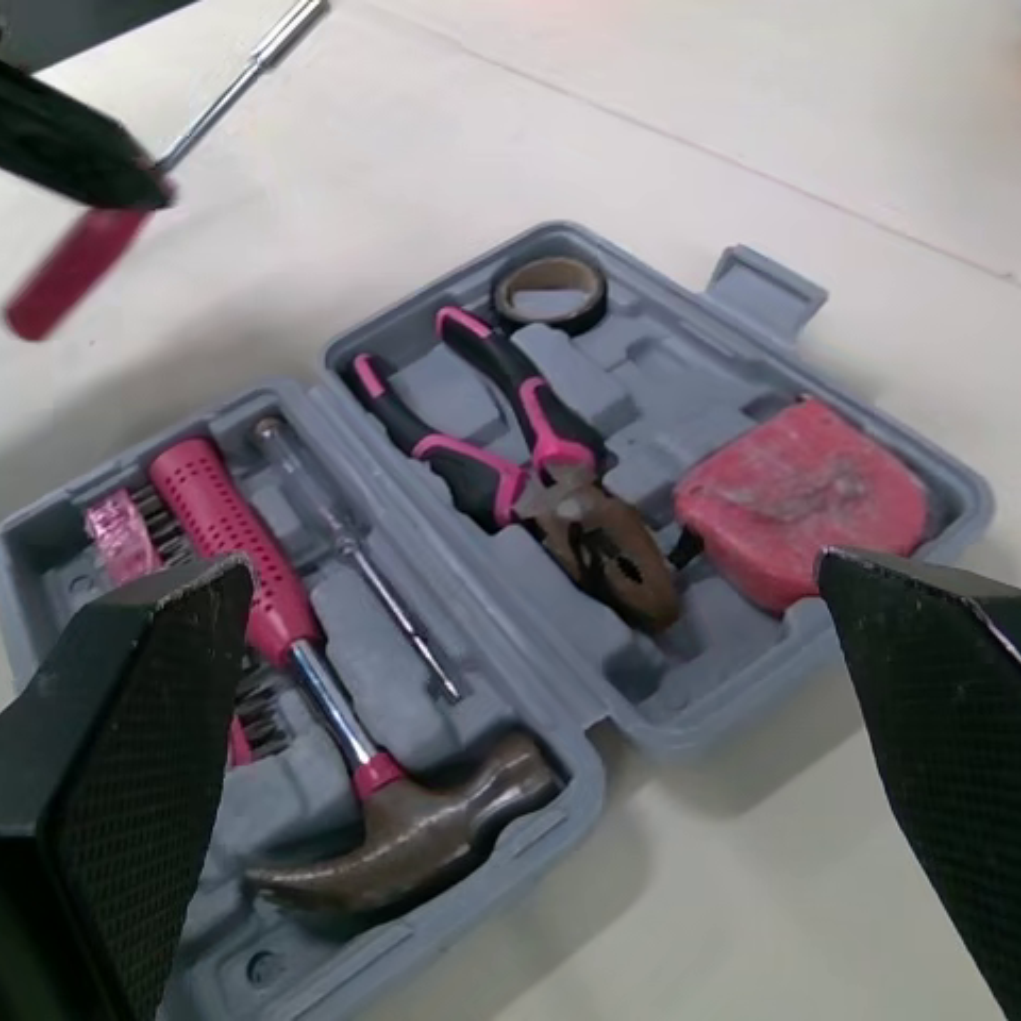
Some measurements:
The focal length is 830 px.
<question>How wide is the tape roll, so I know how far to open the claw (cm)? Digits only.</question>
<answer>4.3</answer>
<question>Depth estimate for the slim driver, please. Measure in cm. Digits only.</question>
<answer>24.4</answer>
<question>Of the hammer and the tape roll, which one is farther from the camera?</question>
<answer>tape roll</answer>
